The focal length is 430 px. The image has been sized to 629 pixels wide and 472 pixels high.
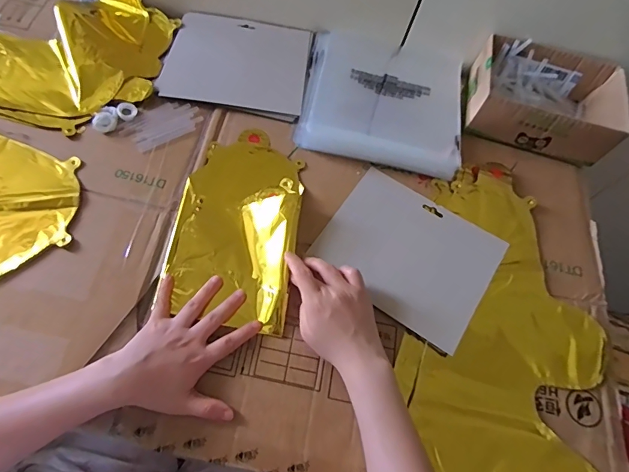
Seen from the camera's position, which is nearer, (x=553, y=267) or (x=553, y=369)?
(x=553, y=369)

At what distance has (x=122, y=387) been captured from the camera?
381mm

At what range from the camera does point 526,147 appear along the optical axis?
2.036 ft

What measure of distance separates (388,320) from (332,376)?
0.090m

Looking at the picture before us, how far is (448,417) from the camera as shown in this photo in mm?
459

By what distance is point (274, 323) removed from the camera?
1.540 feet

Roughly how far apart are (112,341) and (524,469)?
439 mm

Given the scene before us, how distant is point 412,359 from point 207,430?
9.01 inches

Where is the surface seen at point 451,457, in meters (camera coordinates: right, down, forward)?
(0.135, 0.222, 0.445)

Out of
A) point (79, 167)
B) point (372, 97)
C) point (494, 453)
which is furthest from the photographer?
point (372, 97)

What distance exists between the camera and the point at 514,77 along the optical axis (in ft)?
2.063

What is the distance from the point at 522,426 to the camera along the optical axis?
46.5 cm

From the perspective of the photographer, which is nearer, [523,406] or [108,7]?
[523,406]

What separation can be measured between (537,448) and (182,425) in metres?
0.359

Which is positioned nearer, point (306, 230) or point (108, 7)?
point (306, 230)

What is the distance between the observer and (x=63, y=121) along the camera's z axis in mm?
533

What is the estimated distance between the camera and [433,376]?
47.4 cm

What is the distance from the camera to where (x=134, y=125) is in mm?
549

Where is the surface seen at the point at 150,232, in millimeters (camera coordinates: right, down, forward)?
(-195, -5, 493)

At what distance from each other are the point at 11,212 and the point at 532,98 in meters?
0.697

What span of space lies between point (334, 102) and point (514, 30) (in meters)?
0.281

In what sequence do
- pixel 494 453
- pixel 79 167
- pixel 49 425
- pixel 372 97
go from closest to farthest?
pixel 49 425 → pixel 494 453 → pixel 79 167 → pixel 372 97

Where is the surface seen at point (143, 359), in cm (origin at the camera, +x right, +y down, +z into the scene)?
(-16.4, 11.8, 39.8)
